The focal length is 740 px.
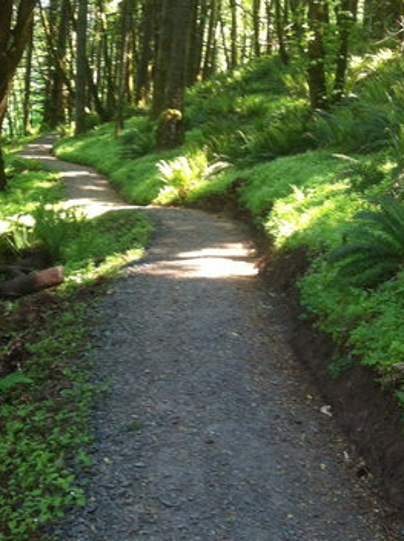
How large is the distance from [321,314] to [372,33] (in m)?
12.9

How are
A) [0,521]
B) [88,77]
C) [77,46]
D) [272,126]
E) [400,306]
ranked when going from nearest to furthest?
1. [0,521]
2. [400,306]
3. [272,126]
4. [77,46]
5. [88,77]

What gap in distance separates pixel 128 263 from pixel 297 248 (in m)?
1.92

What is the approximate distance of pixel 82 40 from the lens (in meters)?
22.6

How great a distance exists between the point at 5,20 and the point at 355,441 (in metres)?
8.66

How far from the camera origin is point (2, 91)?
10.9 meters

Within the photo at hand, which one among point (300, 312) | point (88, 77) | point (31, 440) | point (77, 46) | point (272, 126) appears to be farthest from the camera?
point (88, 77)

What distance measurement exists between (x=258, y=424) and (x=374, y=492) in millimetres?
912

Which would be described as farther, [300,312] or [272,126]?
[272,126]

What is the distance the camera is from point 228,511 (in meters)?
4.07

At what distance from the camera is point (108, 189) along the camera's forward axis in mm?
15473

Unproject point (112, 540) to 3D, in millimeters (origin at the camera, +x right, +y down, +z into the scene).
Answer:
(-444, 1332, 3794)

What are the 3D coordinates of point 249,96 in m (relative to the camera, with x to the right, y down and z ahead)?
(1.20, -4.39, 18.27)

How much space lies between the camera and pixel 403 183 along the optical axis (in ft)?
25.0

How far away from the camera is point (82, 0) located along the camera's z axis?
20.9 metres

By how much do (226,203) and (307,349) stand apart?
5859mm

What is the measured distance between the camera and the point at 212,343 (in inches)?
244

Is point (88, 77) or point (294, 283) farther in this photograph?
point (88, 77)

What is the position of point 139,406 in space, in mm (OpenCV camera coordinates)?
(-427, 911, 5077)

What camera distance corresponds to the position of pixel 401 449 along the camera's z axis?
14.5 feet

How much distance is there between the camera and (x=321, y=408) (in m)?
5.40

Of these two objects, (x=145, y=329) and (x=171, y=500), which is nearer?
(x=171, y=500)

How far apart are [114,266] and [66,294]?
0.86 m
